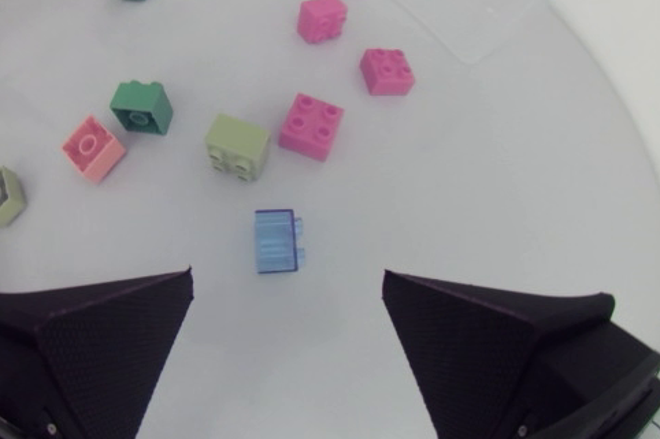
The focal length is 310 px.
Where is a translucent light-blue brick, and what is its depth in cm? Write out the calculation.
Pixel: (278, 226)
Opposite edges: (278, 209), (280, 271)
Size in pixels = sqrt((280 - 278)^2 + (271 - 209)^2) = 62 px
Physical size ≈ 3.0 cm
Depth = focal length * physical size / size in pixels = 310 * 3.0 / 62 = 15.0 cm
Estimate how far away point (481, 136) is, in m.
0.219
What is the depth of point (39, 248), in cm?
16.1
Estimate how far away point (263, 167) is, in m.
0.189
